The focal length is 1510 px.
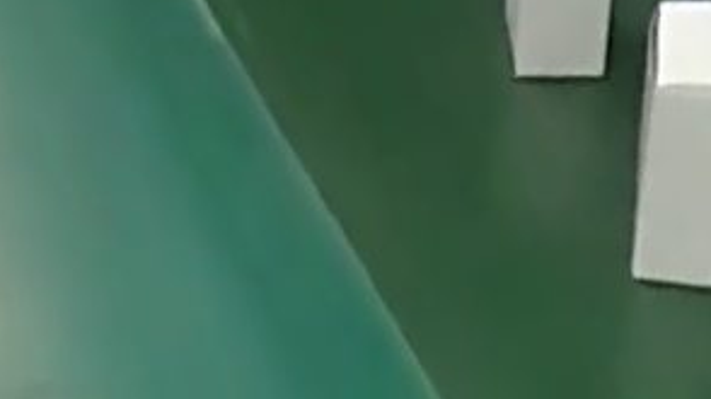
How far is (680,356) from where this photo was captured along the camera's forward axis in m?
0.79

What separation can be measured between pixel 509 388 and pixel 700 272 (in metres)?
0.31

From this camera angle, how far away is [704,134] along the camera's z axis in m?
0.55

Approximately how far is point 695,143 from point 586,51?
168 mm

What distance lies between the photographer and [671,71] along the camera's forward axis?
1.774 ft

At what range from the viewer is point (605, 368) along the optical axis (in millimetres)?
826

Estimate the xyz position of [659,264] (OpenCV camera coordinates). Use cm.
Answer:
(11.7, 2.5, 58.5)

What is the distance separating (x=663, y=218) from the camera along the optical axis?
0.57 metres

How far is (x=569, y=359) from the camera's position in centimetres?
82.7

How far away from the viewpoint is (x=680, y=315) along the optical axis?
2.570 feet

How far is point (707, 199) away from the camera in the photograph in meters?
0.56

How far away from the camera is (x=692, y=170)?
555 mm

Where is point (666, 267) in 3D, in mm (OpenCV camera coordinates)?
(120, 26, 585)

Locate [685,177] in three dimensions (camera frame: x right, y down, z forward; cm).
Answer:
(12.1, -0.8, 55.8)
